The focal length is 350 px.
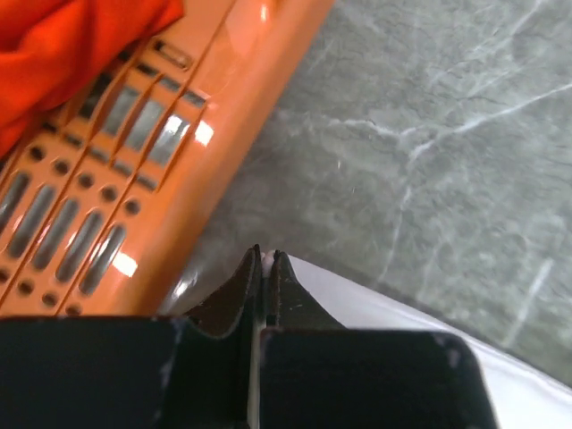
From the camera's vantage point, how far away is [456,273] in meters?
0.265

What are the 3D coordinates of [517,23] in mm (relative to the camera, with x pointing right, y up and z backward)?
(166, 138, -247)

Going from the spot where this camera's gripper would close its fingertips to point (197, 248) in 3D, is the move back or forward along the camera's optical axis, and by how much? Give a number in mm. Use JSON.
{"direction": "forward", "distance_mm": 93}

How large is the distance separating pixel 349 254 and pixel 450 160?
0.332ft

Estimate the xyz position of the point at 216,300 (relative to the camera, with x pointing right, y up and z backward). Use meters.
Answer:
(-0.018, -0.022, -0.090)

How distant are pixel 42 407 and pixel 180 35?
0.722 feet

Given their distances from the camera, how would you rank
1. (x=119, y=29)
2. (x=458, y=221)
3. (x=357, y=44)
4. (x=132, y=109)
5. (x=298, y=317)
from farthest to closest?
(x=458, y=221) → (x=357, y=44) → (x=132, y=109) → (x=119, y=29) → (x=298, y=317)

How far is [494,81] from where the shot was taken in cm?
25.0

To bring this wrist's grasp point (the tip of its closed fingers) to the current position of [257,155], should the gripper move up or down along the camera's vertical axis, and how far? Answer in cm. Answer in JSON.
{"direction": "up", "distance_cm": 5.9}

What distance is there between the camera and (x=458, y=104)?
0.819 ft

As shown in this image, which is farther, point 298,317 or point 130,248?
point 130,248

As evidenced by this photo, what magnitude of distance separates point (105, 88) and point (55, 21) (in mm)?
52

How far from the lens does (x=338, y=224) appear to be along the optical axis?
25.0 cm

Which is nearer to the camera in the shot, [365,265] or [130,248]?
[130,248]

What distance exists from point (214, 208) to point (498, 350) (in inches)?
9.75

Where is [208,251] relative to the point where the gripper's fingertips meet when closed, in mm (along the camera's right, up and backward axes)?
(-47, -6, -94)

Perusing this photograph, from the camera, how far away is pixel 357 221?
9.91 inches

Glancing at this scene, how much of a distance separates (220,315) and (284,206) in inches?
6.61

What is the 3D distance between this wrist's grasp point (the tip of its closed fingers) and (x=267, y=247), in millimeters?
98

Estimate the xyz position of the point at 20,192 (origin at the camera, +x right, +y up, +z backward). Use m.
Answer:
(-0.162, 0.015, -0.211)

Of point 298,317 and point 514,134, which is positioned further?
point 514,134

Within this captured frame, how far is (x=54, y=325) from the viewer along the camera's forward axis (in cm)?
3.4

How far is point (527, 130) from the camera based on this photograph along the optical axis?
10.13 inches

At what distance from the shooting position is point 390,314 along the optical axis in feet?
0.841

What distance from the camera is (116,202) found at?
213mm

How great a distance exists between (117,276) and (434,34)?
0.269 meters

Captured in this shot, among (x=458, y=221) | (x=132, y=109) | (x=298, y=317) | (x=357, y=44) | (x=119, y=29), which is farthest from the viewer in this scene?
(x=458, y=221)
